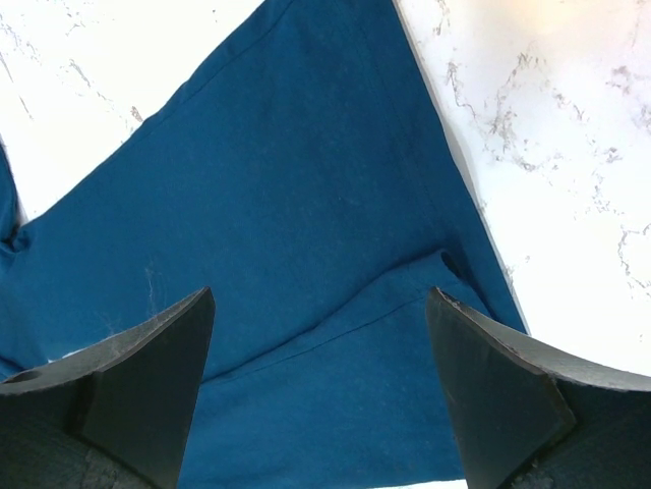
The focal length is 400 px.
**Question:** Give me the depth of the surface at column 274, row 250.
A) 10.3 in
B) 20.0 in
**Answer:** A

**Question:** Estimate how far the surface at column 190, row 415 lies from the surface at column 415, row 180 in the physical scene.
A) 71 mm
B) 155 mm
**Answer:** B

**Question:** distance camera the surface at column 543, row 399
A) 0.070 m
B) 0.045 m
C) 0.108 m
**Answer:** A

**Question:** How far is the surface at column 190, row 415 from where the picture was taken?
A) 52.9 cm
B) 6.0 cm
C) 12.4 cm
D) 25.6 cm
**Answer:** C

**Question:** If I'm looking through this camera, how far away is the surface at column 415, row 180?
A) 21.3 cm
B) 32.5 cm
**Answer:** A

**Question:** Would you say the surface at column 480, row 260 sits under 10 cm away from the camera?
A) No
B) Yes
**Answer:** A

